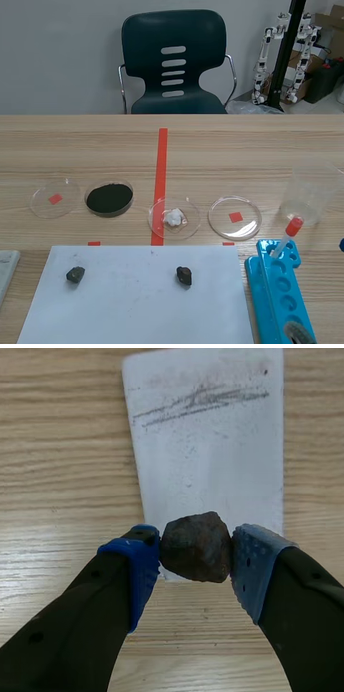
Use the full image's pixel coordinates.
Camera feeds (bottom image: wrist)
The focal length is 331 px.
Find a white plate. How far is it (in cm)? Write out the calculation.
Location: (207, 443)
Edges: (131, 435), (283, 435)
Size in the image = 283 - 131 = 152 px
Physical size ≈ 6.1 cm
Distance = focal length · physical size / size in the image = 331 · 6.1 / 152 = 13.3 cm
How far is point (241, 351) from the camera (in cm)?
12.1
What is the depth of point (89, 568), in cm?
10.6
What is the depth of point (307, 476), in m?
0.148
